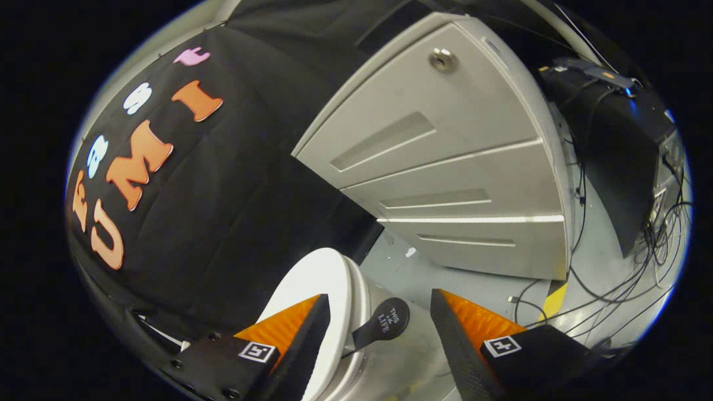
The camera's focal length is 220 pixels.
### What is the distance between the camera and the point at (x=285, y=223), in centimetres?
Roughly 60.7 cm from the viewpoint.

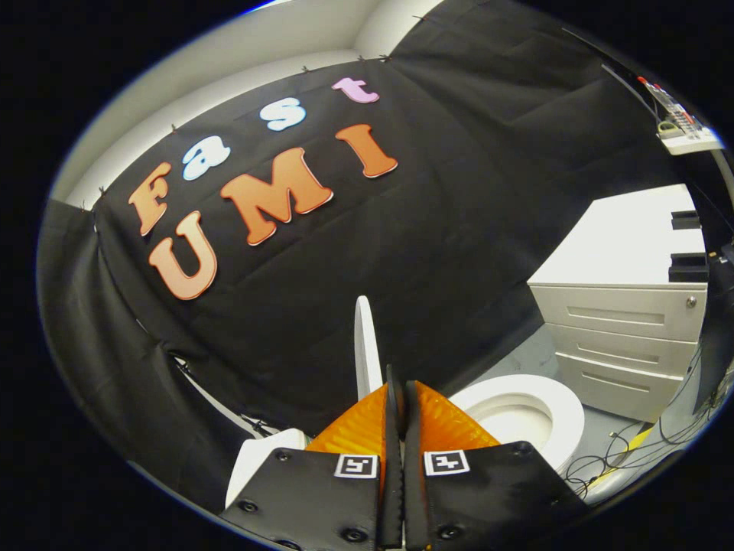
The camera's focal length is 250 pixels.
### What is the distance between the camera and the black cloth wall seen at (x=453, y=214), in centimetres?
Roughly 115.7 cm from the viewpoint.

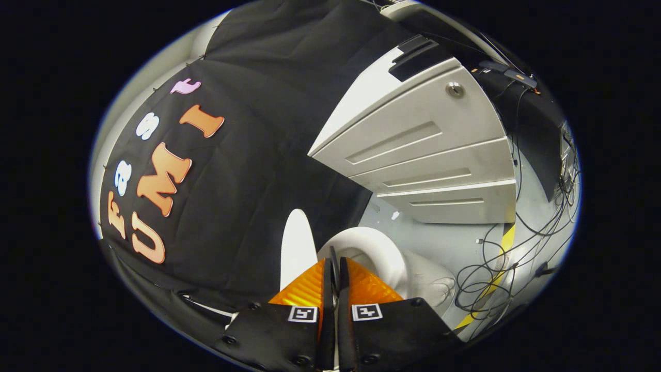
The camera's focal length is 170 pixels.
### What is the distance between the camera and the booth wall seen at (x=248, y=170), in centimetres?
Roughly 93.8 cm from the viewpoint.

